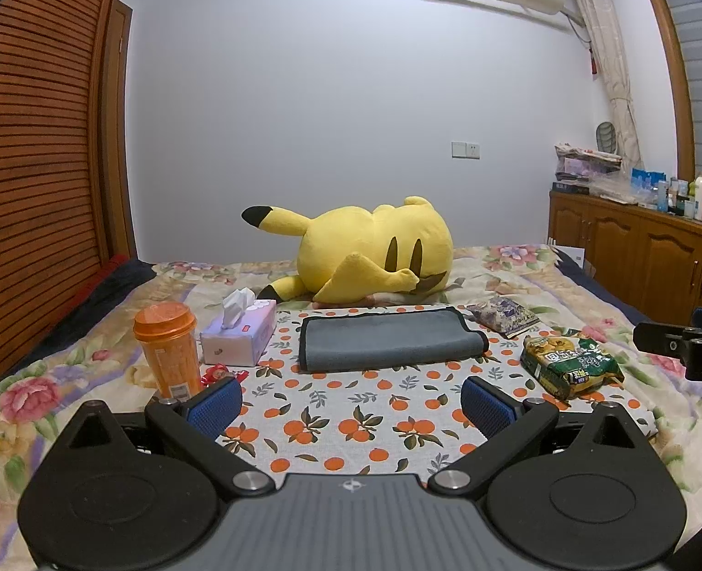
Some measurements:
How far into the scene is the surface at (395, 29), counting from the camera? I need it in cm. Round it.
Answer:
153 cm
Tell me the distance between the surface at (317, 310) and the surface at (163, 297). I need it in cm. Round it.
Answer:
42 cm
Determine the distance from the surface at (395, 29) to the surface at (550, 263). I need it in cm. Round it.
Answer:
153 cm
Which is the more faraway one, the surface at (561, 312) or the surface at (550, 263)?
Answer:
The surface at (550, 263)
